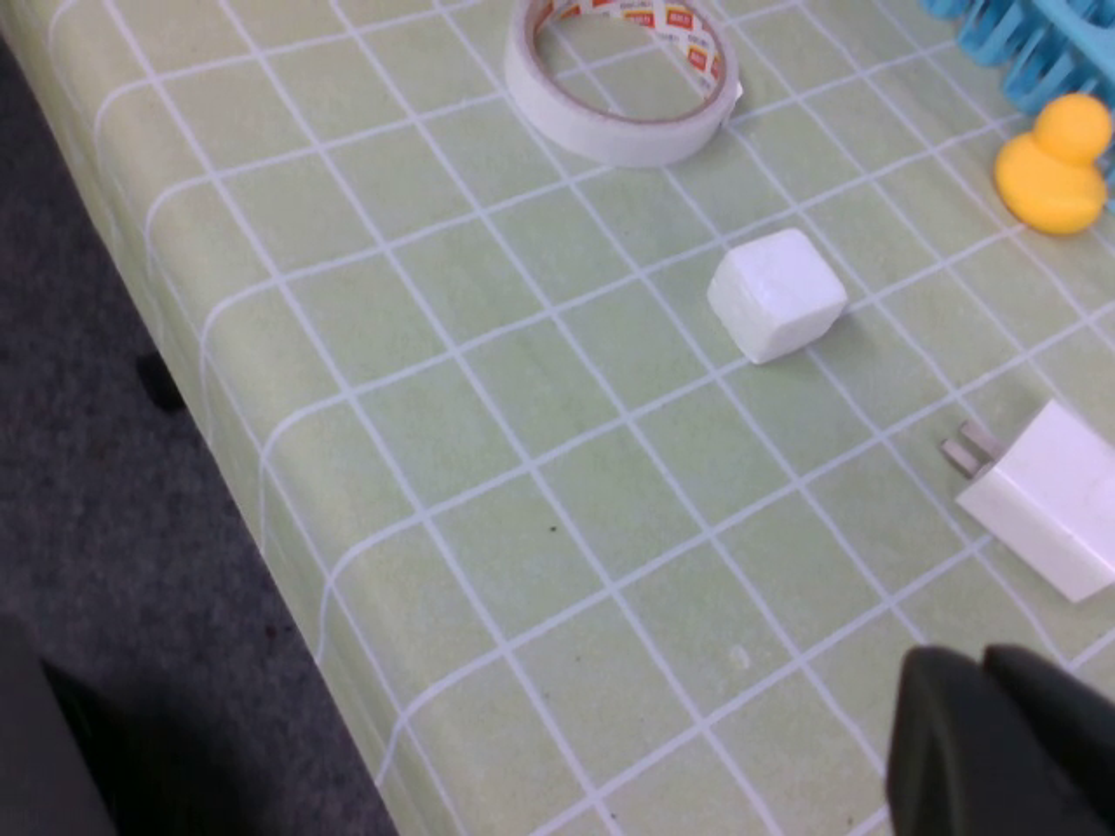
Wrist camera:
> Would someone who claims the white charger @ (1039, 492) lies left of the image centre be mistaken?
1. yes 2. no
1
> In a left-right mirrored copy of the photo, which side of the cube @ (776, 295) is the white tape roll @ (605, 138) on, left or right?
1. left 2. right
2
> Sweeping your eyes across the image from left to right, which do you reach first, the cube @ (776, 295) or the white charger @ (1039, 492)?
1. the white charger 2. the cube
2
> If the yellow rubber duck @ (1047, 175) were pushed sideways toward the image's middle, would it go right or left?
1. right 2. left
2
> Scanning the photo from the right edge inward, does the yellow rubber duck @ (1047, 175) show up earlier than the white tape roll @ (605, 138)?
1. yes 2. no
1
